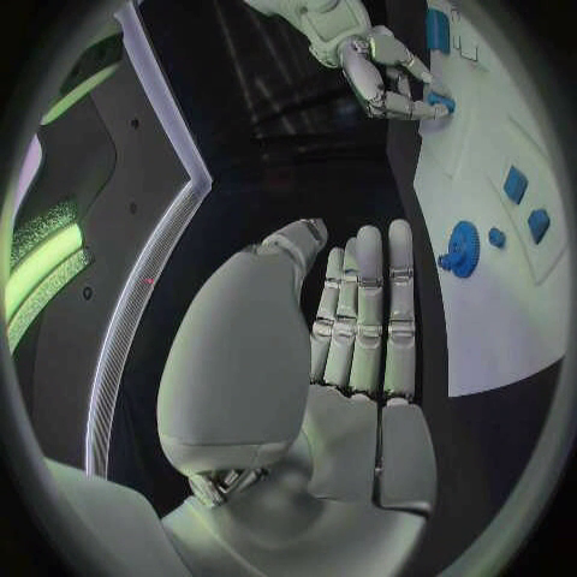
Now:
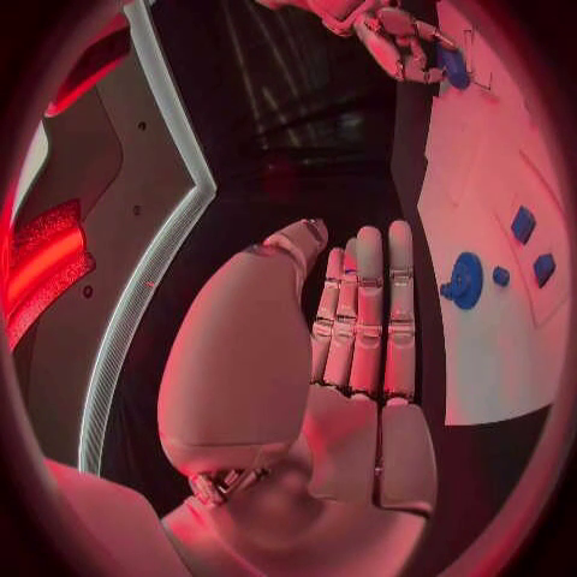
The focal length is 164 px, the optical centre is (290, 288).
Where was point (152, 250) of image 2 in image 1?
[149, 248]
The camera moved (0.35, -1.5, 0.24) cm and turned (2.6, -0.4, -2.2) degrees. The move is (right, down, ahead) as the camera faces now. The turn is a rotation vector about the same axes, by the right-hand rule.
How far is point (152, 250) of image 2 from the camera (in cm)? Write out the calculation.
Same point in image 1: (149, 248)
Lens distortion: too large to triangulate
Estimated depth ~ 122.3 cm
